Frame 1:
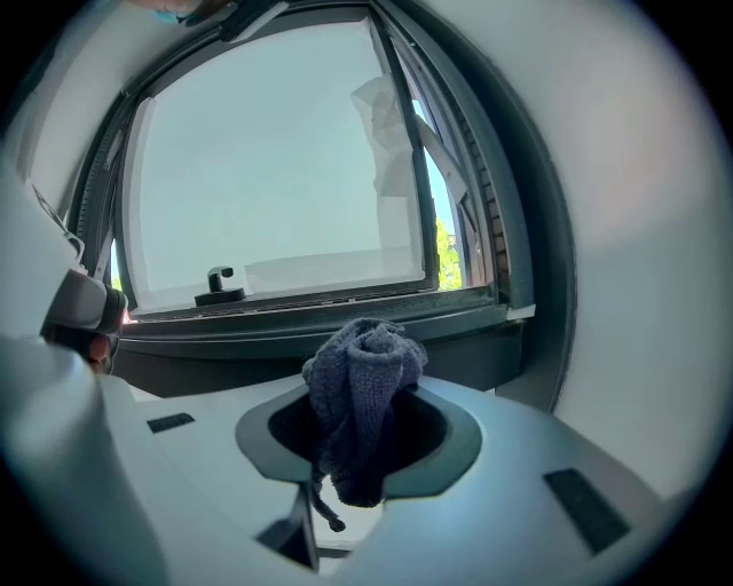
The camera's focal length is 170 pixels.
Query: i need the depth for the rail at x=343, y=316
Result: 13.2 centimetres
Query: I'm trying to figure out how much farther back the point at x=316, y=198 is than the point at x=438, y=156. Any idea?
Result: 8.8 centimetres
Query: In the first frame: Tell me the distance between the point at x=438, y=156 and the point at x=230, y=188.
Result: 37.6 centimetres
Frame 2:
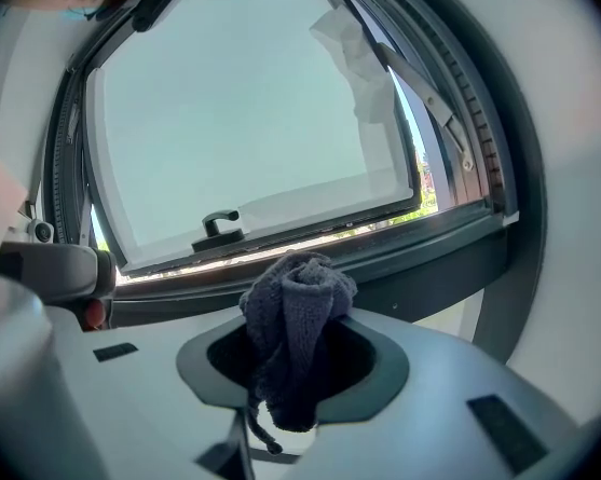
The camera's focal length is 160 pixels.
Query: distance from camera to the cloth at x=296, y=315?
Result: 7.4 centimetres
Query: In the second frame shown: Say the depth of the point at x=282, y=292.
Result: 7.6 centimetres
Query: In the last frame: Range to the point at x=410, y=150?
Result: 22.1 centimetres
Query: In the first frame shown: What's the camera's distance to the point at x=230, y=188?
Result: 26.4 centimetres
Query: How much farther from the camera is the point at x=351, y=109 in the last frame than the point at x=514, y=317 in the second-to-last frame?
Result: 12.6 centimetres
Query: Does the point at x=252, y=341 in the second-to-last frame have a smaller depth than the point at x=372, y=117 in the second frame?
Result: yes
